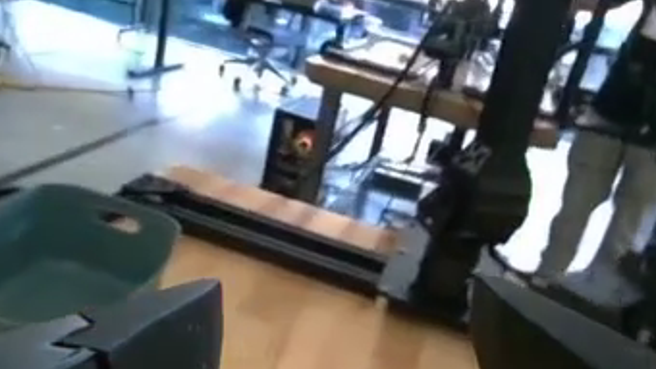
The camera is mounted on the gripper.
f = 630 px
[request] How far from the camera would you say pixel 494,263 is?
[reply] Somewhere near 65.7 cm.
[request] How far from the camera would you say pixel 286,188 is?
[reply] Somewhere near 285.1 cm.
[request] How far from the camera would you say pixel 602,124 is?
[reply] Somewhere near 199.9 cm.
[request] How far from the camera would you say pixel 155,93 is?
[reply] Somewhere near 436.1 cm.
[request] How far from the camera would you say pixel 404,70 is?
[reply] Somewhere near 194.6 cm.
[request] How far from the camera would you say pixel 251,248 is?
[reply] Somewhere near 68.9 cm.
